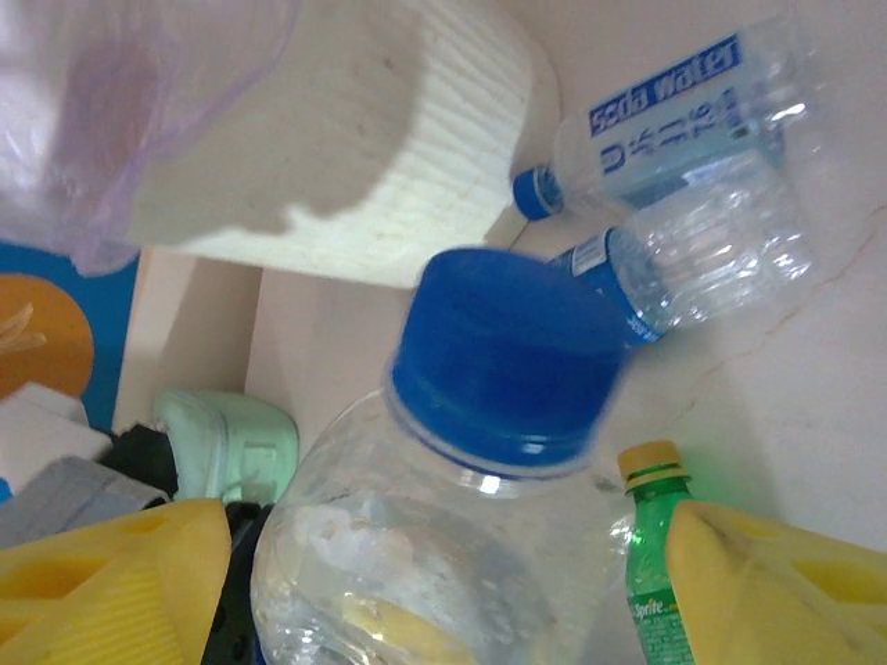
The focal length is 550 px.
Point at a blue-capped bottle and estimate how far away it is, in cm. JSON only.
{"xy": [731, 97], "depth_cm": 23.5}
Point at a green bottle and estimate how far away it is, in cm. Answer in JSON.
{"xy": [652, 467], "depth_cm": 26.0}
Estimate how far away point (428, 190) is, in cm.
31.6
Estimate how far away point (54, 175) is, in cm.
21.3
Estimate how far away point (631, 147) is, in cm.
26.8
